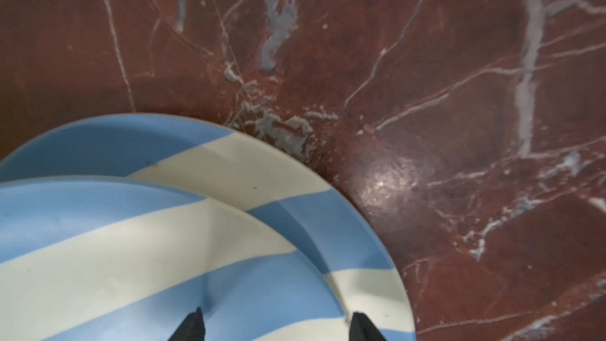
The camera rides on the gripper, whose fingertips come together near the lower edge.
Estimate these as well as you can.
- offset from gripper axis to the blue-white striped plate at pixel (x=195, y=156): Left 3 cm, up 5 cm
